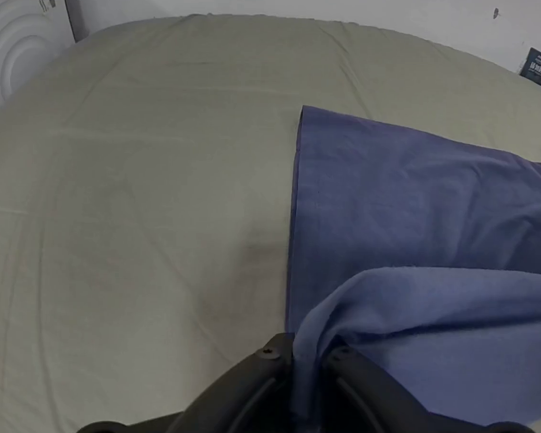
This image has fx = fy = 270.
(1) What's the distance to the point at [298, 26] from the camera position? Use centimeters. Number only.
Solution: 59.8
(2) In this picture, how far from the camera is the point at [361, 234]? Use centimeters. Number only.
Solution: 21.1
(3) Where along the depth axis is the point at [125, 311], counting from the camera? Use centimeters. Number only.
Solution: 18.2
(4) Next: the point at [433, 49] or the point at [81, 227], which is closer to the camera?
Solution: point at [81, 227]
